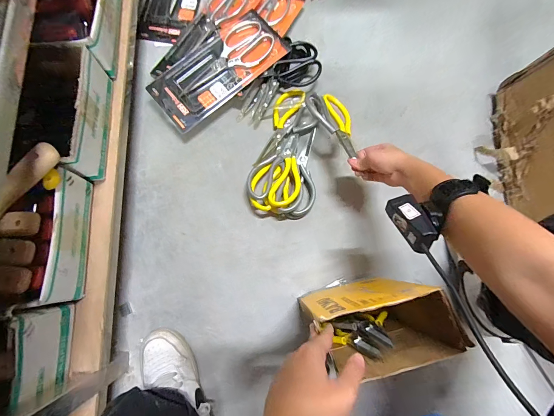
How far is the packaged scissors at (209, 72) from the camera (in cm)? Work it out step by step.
Edge pixels: (164, 113), (270, 27)
Real size parallel to the image plane: about 28.0 cm
Apparent size = sqrt((270 - 164)^2 + (113 - 27)^2) = 136 px
Focal length: about 300 px
Depth = focal length * real size / apparent size = 300 * 28.0 / 136 = 61.8 cm
